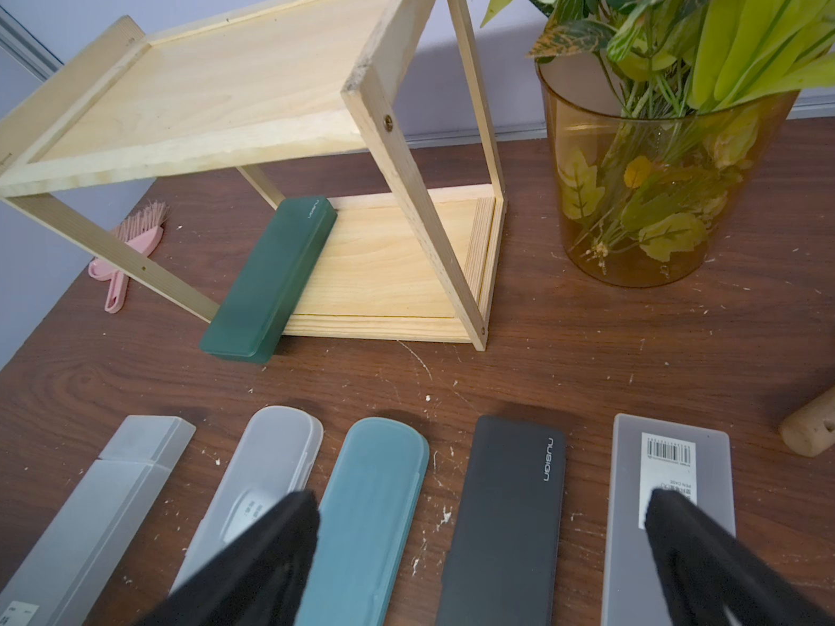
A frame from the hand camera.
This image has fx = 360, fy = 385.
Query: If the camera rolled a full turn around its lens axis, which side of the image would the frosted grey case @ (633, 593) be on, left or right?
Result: right
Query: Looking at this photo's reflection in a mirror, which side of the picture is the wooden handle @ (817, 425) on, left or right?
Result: left
